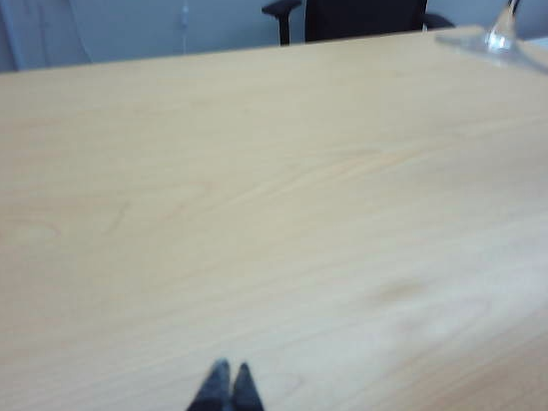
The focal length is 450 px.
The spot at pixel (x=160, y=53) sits 182.7 cm from the camera.
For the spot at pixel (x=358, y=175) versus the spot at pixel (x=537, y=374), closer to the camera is the spot at pixel (x=537, y=374).
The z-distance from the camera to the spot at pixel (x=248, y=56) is 71.4 cm.
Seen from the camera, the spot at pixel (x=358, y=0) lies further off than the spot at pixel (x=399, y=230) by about 133.7 cm.
